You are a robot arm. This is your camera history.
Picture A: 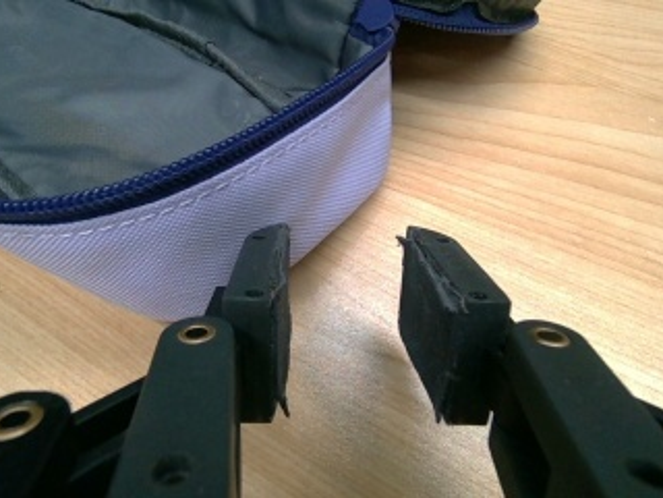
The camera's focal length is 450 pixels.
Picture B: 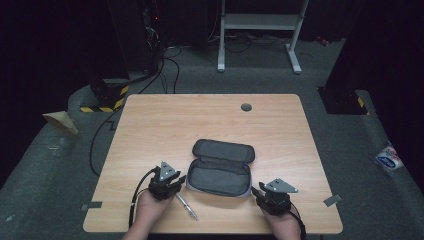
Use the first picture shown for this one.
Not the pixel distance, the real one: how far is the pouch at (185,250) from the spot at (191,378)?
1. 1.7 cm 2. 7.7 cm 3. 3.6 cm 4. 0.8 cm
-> 3. 3.6 cm
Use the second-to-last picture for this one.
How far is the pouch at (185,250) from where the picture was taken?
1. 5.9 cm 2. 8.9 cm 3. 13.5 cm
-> 2. 8.9 cm
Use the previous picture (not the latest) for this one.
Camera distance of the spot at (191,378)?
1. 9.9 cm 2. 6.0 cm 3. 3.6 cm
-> 2. 6.0 cm
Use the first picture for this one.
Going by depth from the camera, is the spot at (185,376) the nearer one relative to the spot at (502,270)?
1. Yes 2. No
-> 1. Yes
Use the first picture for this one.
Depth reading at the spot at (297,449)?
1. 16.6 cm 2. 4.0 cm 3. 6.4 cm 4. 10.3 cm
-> 4. 10.3 cm
